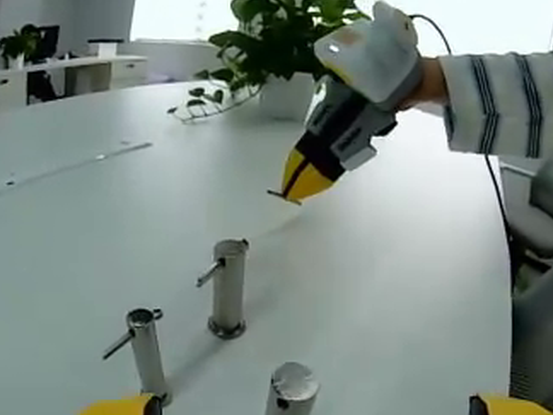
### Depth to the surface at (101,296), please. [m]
About 0.246 m.

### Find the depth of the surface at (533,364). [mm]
About 248 mm.

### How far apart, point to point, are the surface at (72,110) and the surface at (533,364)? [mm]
About 1029 mm.

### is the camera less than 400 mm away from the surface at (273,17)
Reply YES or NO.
NO.

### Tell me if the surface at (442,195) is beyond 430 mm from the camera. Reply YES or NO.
YES.

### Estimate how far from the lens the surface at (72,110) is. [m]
About 0.806 m.

